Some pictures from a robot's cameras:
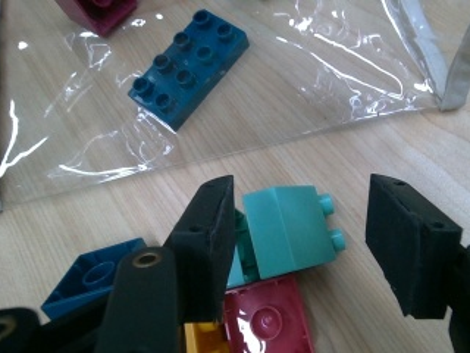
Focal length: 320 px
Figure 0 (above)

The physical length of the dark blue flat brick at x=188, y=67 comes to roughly 2.4 in.
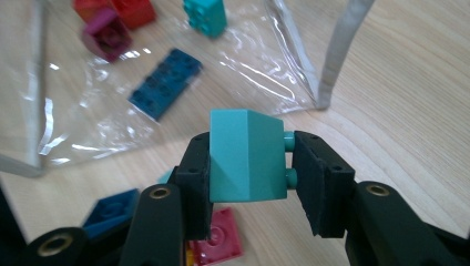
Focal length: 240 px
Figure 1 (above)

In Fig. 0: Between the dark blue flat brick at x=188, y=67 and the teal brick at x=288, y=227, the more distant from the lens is the dark blue flat brick.
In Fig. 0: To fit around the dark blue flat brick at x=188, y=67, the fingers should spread 1.3 in.
